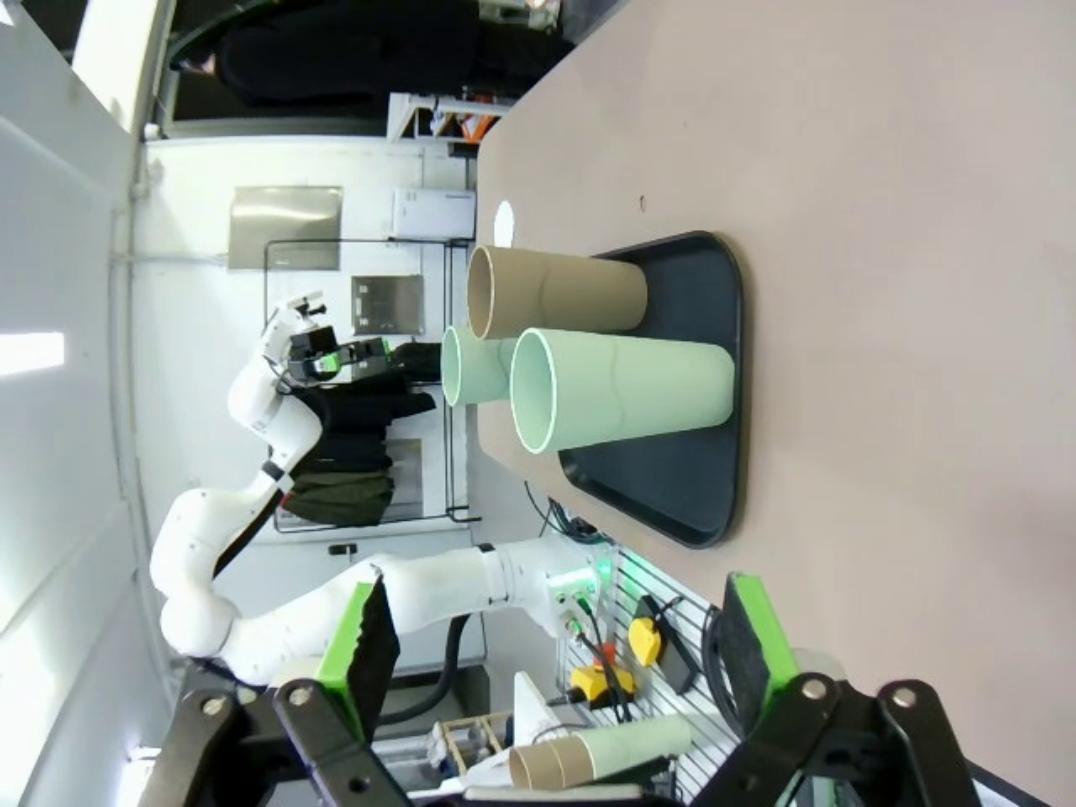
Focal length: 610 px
the pale mint green cup at <584, 387> width, estimated	2.8 inches.
deeper of the pale mint green cup at <584, 387> and the brown cup at <522, 290>	The brown cup.
the tray at <675, 483> to the brown cup at <522, 290> straight line	8.6 inches.
